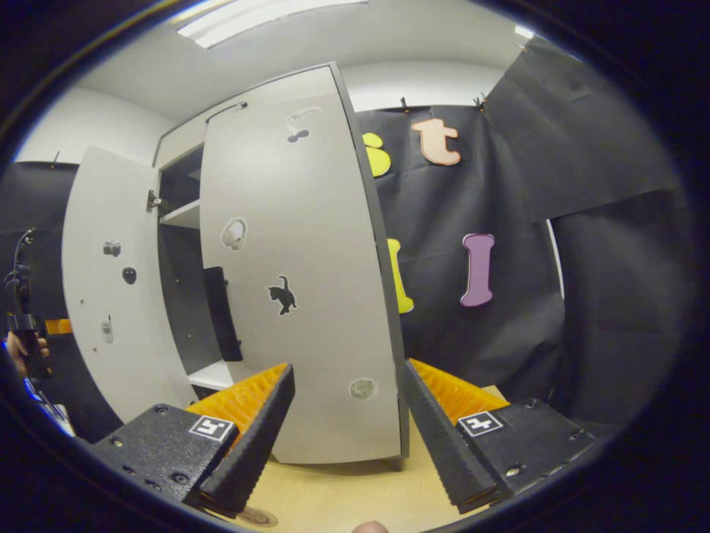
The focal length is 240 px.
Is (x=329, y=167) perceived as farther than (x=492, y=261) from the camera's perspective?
No

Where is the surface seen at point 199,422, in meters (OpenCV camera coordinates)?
(-0.060, 0.069, 0.057)

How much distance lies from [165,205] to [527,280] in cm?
119.8

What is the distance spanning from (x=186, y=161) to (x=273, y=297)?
1.547ft

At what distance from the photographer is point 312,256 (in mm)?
341

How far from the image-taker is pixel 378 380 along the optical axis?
33.3cm

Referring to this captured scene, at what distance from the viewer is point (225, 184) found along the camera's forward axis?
364 millimetres

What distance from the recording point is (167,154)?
1.318 feet

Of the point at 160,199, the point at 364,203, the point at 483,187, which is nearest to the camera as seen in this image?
the point at 364,203

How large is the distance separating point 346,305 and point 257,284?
0.148m

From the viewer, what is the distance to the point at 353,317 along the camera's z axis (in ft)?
1.099

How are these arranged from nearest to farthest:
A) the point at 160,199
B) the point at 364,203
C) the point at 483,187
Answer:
the point at 364,203
the point at 160,199
the point at 483,187

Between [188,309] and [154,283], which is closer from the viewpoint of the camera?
[154,283]

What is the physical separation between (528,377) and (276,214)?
1.178m

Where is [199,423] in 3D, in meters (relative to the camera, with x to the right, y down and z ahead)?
(-0.060, 0.069, 0.056)

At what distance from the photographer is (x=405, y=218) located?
2.737 ft

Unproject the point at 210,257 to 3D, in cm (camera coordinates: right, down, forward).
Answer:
(-25.9, -1.9, 36.5)

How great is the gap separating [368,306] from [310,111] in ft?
1.340

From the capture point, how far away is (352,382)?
337 millimetres

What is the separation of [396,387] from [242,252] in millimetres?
358

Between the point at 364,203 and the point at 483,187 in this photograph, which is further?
the point at 483,187

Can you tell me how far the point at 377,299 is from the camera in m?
0.331

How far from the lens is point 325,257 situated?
1.112 feet
